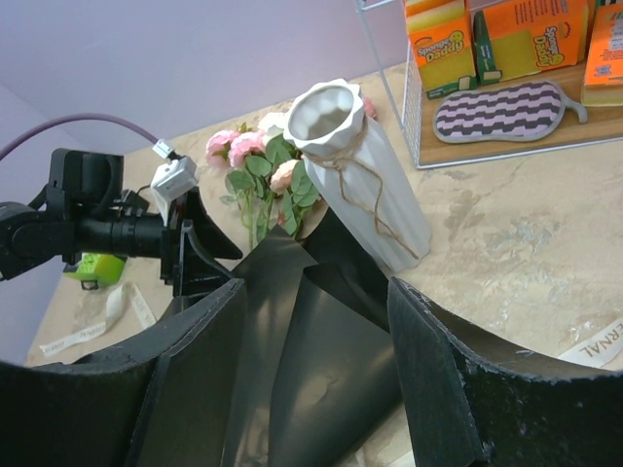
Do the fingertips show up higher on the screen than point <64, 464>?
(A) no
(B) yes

B

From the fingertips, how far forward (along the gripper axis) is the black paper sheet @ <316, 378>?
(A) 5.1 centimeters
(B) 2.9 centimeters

A

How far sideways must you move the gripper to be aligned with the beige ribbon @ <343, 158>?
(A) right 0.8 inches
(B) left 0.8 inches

A

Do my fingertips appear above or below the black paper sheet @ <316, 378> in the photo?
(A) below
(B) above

B

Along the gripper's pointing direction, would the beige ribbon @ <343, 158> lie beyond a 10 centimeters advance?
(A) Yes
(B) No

A

